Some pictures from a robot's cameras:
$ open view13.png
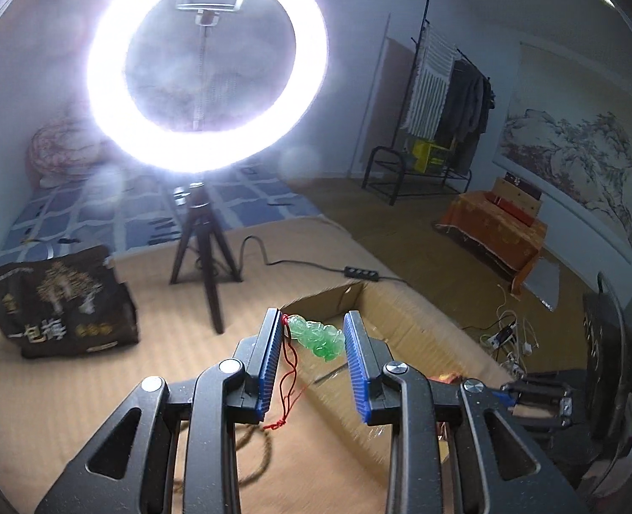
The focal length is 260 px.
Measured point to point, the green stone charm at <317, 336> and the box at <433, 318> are 41 cm apart.
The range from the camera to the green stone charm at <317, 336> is 12 cm.
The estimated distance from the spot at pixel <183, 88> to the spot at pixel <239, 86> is 6 cm.
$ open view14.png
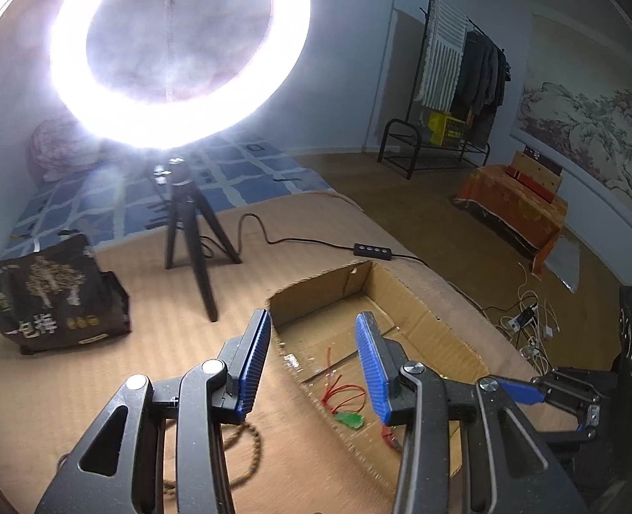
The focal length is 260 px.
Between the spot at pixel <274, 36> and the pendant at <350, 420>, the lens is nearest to the spot at pixel <274, 36>.
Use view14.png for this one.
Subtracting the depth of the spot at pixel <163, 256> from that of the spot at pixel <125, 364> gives -15 cm.
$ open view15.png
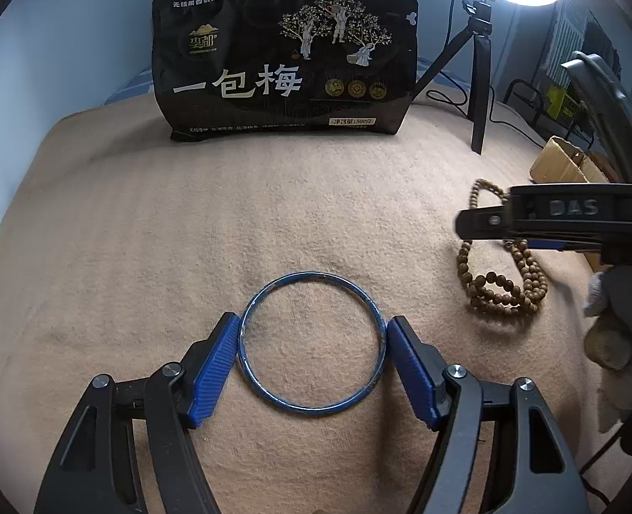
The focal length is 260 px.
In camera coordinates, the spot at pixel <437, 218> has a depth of 17 cm.
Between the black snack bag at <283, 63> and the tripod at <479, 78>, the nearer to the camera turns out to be the black snack bag.
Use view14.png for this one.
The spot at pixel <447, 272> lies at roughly 99 cm from the camera.
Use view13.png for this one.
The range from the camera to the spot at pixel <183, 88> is 20 cm.
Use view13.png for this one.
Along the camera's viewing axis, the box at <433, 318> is 45 cm out.
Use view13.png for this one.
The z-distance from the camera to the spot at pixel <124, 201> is 59 cm.
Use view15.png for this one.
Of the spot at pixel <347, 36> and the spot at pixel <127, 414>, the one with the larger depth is the spot at pixel <347, 36>.
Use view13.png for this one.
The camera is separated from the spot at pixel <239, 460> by 20 cm.
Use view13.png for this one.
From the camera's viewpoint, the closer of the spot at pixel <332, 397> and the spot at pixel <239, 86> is the spot at pixel <239, 86>.
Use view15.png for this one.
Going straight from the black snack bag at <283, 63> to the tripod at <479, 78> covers 23 cm.
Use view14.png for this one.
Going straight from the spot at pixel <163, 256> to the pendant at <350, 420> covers 37 cm.
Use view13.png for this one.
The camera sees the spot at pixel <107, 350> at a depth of 25 cm.
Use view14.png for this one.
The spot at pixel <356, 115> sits 177 cm from the camera.
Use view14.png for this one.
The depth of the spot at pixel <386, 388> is 7 cm.
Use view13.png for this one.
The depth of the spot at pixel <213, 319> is 34 cm.
